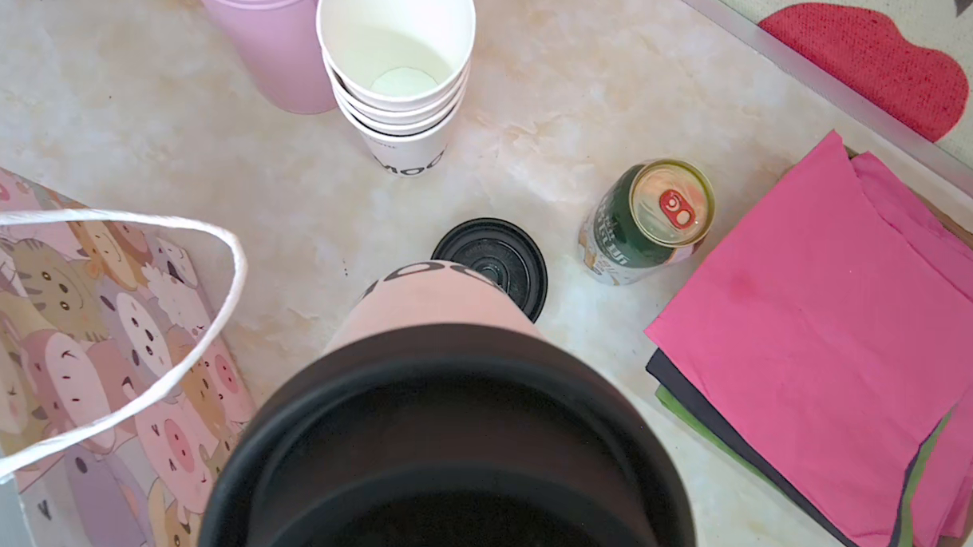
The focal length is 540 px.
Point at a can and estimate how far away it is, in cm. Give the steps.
Location: (645, 227)
Opposite edges: (609, 191), (686, 257)
Size in pixels = √((686 − 609)² + (257 − 191)²) = 101 px
Actual size ≈ 6.1 cm
Depth = focal length × actual size / size in pixels = 540 × 6.1 / 101 = 32.6 cm
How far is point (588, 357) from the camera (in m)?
0.434
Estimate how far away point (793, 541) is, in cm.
41.7
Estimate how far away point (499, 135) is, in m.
0.458
